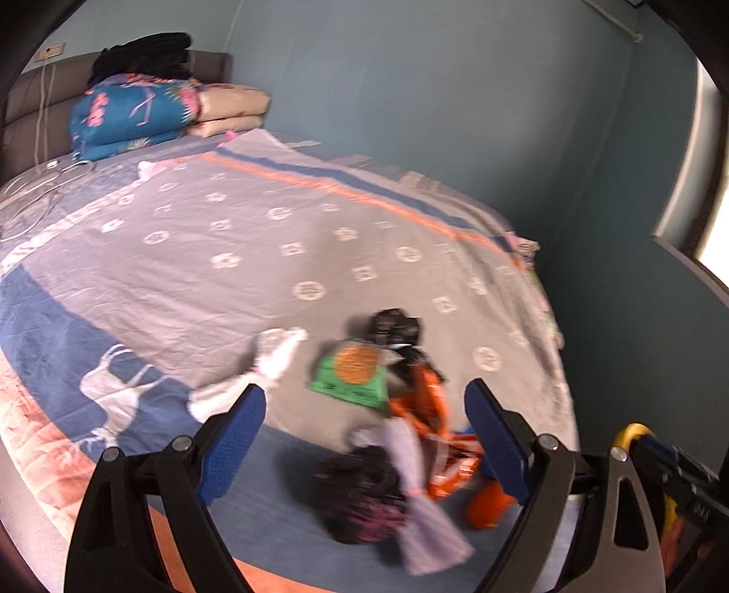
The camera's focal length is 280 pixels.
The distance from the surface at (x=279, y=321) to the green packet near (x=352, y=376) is 12.9 cm.
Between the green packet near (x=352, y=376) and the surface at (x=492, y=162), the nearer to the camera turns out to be the green packet near (x=352, y=376).
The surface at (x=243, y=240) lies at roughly 45.6 cm from the camera.
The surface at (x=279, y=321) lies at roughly 35.1 cm from the camera.
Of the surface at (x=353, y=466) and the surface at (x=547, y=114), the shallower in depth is the surface at (x=353, y=466).
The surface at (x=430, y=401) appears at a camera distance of 25.5 cm.
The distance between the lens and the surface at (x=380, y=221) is 63.1 cm.
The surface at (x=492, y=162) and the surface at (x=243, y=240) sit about 147.3 cm from each other.
